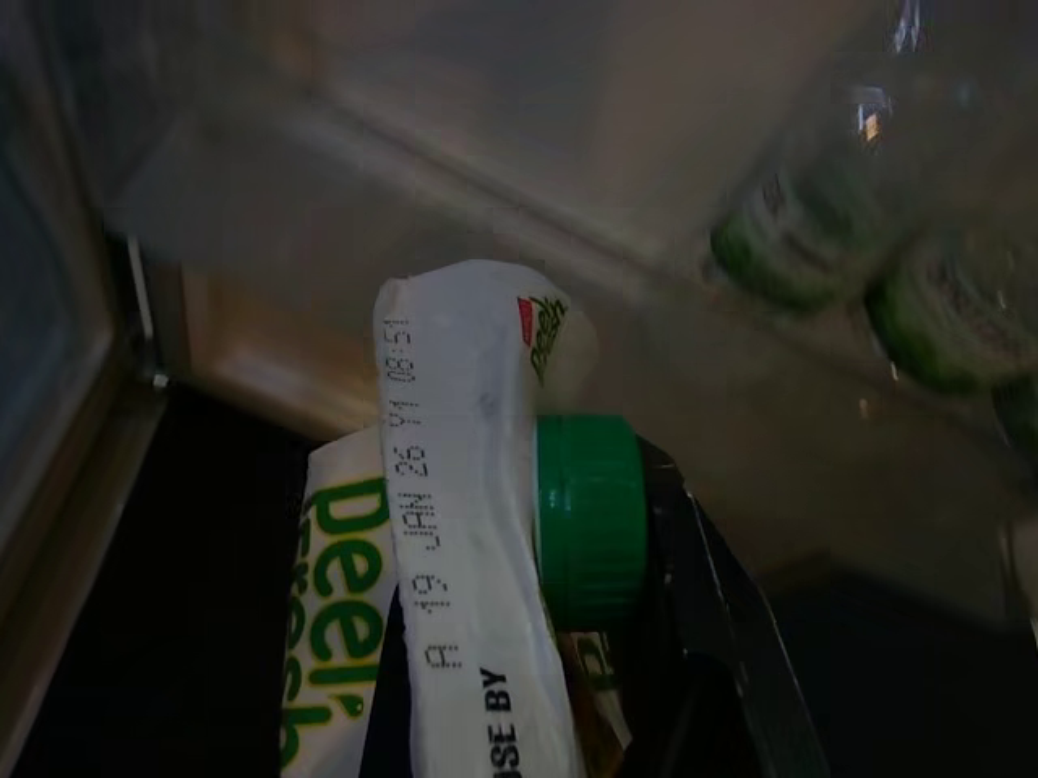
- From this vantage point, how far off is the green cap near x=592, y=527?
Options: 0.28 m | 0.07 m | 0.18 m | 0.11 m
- 0.07 m
